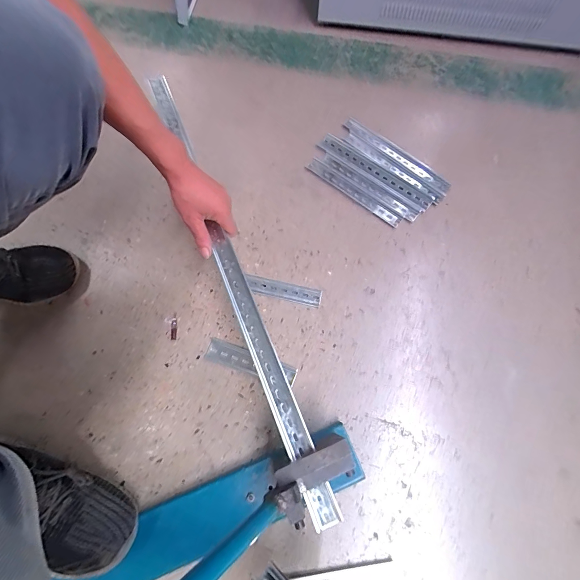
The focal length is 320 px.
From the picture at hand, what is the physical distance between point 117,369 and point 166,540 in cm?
26.4

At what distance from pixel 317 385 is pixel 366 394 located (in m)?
0.083

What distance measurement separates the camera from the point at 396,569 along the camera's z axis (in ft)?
1.494

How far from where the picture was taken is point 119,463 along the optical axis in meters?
0.494

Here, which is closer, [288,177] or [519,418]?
[519,418]

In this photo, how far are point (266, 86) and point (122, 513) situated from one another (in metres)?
0.869

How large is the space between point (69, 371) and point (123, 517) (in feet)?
0.829

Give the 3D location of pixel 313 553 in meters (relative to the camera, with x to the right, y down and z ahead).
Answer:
(0.034, 0.379, 0.460)

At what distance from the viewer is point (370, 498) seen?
48.5cm

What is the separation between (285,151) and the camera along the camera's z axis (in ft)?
2.289

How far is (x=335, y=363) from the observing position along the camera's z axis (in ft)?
1.828

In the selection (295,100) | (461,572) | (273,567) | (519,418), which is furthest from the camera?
(295,100)

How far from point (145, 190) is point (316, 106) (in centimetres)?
41.8

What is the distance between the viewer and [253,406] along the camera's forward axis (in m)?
0.528

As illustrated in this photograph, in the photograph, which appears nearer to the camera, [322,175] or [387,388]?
[387,388]

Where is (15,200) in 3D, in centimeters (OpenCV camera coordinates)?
(-25.0, -8.2, 29.2)

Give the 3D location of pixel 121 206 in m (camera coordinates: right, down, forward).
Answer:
(-0.344, -0.171, 0.653)

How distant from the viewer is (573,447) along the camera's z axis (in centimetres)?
51.2

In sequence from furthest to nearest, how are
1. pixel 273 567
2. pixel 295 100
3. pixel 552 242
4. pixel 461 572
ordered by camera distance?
pixel 295 100 > pixel 552 242 > pixel 461 572 > pixel 273 567

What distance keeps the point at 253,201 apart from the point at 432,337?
0.435 meters

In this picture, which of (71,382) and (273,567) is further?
(71,382)

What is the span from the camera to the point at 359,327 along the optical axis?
578 mm

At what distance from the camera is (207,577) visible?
0.832 feet
